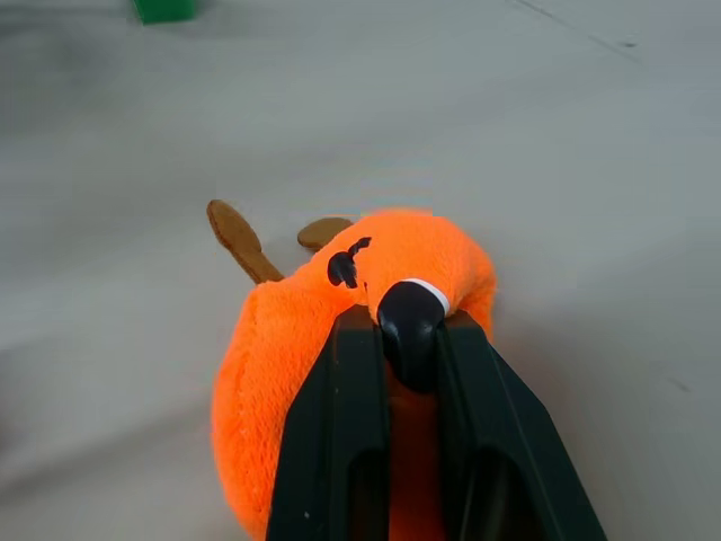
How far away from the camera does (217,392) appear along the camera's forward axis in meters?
0.09

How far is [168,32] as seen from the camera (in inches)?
8.65

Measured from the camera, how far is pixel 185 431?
0.346 feet

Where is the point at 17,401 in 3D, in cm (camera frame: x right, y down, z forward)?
(-8.5, 3.3, 11.1)

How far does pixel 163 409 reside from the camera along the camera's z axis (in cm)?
10.8

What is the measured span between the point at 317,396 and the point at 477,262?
5.2cm

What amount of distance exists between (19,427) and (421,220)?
0.11 metres

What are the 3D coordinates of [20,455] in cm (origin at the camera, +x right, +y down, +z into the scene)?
(-7.8, 4.4, 10.3)

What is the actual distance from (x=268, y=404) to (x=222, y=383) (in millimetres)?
13

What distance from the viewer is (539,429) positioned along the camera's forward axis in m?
0.06

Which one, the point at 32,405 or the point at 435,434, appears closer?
the point at 435,434

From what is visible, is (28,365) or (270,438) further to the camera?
(28,365)

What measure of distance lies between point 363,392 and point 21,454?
9.1cm

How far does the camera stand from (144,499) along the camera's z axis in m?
0.10

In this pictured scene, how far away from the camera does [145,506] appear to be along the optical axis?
0.10 meters

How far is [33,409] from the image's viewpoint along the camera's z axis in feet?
0.36

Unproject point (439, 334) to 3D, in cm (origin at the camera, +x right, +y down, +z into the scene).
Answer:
(1.5, 1.2, 8.1)

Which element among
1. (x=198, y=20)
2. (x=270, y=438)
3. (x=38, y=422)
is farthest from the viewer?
(x=198, y=20)

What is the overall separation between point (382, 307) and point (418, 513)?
0.04m

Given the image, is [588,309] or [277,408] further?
[588,309]

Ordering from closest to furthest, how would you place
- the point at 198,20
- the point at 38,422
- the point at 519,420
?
the point at 519,420
the point at 38,422
the point at 198,20

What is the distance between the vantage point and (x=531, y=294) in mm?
123
